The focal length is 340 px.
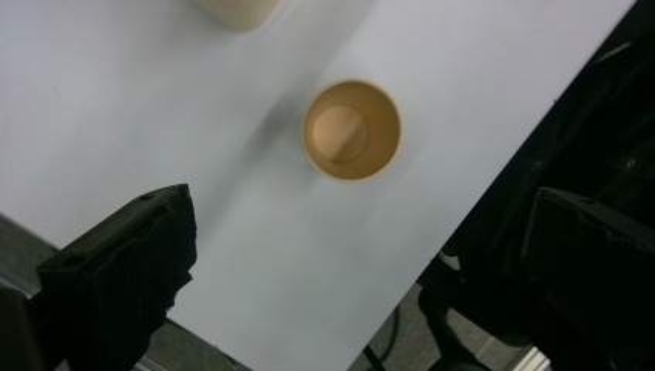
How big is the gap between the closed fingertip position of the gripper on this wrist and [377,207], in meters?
0.222

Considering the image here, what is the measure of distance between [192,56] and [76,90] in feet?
0.350

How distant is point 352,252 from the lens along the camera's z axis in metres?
0.336

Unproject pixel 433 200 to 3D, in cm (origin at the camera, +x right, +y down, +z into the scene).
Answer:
(10.5, 1.4, 33.4)

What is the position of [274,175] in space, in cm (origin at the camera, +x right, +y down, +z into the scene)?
(-5.1, -1.0, 31.9)

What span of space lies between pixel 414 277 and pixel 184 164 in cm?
25.2

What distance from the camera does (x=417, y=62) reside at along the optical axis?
12.34 inches

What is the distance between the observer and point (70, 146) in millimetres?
301

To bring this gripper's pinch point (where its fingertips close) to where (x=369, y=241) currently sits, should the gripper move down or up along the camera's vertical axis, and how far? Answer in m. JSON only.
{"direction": "down", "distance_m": 0.049}

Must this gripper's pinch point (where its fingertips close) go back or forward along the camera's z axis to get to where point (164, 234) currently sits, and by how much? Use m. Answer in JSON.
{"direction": "back", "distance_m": 0.036}

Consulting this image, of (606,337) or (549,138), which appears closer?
(606,337)

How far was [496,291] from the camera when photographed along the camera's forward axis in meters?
0.401

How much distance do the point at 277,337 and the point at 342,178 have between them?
0.198 metres

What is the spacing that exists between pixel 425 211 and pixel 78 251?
1.018 feet

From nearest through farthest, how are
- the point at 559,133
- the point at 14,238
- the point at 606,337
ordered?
the point at 606,337, the point at 559,133, the point at 14,238

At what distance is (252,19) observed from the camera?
0.276m

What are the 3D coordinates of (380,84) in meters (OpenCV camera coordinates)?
(0.050, -0.095, 0.314)

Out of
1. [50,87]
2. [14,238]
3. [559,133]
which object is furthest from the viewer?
[14,238]

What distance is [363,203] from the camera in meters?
0.329

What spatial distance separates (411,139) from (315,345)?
0.231 meters

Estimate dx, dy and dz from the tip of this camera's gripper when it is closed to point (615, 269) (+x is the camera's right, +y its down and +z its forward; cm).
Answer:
(4.6, 0.9, -4.9)

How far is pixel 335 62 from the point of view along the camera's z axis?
0.308 metres

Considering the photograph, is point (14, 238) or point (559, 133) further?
point (14, 238)

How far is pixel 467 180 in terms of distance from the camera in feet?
1.096

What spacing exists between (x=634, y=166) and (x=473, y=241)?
6.10 inches

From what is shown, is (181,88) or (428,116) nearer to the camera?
(181,88)

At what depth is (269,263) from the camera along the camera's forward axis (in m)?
0.331
